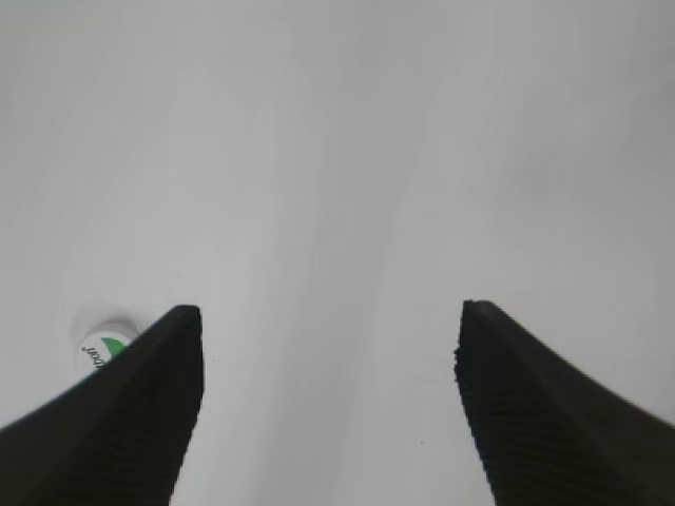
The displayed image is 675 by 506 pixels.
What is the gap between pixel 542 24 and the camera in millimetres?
263

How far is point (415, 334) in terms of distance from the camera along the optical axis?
273 mm

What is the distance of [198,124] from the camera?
0.793 feet

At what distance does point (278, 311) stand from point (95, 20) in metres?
0.156

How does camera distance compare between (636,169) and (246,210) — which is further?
(636,169)

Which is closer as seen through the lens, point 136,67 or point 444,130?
point 136,67

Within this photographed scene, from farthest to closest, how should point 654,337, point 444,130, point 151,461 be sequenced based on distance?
1. point 654,337
2. point 444,130
3. point 151,461

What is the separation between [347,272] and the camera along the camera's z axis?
0.862 ft

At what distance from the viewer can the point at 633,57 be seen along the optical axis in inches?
10.78

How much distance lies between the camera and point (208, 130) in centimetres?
24.3

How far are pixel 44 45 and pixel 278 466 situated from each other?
22.8 cm

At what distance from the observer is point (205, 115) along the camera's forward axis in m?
0.242

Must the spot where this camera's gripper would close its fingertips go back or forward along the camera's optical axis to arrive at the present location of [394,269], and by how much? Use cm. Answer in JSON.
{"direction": "forward", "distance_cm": 14.6}

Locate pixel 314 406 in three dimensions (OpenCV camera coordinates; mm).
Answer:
(-13, 90, 269)

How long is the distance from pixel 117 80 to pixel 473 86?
169mm

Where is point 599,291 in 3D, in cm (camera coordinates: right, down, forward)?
(14.3, 3.2, 28.8)

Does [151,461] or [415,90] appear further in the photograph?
[415,90]

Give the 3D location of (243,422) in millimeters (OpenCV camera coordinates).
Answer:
(-49, 96, 264)

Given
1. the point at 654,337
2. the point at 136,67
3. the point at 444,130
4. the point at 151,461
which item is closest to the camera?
the point at 151,461

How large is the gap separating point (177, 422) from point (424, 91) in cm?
20.3

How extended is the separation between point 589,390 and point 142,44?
226mm

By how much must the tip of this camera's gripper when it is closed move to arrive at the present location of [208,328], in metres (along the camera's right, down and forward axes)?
(-0.064, 0.021, 0.133)

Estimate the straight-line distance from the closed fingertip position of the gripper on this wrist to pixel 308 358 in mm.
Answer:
150

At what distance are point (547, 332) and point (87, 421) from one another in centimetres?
26.1

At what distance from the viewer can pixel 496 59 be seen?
26.2 cm

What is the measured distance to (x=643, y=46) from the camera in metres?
0.274

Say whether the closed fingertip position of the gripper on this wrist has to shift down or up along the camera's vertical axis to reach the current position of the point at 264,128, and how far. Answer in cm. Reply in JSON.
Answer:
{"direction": "up", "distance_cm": 7.6}
